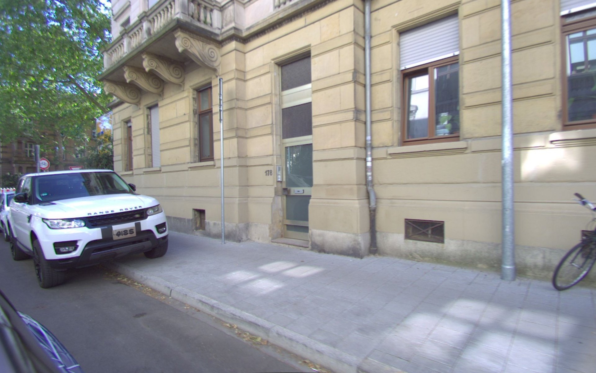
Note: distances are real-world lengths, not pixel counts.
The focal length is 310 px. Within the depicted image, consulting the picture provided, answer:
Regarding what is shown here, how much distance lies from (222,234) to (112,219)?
2802 millimetres

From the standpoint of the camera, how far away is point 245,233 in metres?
7.18

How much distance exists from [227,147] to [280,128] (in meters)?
1.43

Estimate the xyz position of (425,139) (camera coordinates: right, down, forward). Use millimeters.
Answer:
(2314, -787, 5412)

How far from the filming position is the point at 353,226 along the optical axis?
5.39 m

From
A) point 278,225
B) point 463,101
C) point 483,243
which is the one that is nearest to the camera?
point 483,243

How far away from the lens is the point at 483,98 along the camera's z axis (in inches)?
181

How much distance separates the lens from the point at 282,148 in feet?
23.0

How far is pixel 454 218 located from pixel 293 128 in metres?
3.68

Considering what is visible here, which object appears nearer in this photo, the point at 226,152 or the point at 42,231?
the point at 42,231

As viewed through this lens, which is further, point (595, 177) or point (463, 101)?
point (463, 101)

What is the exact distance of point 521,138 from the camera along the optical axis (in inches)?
164

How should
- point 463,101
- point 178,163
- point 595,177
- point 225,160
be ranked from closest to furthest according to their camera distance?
point 595,177 → point 463,101 → point 225,160 → point 178,163

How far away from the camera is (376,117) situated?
5.75 m

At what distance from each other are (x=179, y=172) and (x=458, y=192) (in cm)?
724

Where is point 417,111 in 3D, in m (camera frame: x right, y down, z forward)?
(2.22, -1.29, 5.55)

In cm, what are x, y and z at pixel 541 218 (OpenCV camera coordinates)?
(328, 43, 409)

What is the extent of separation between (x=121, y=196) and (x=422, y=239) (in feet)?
18.4

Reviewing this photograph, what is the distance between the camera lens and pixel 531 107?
4.25m

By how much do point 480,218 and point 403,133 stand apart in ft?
6.24

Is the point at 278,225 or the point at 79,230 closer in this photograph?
the point at 79,230

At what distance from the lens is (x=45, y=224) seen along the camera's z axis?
460cm

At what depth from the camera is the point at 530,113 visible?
13.8ft
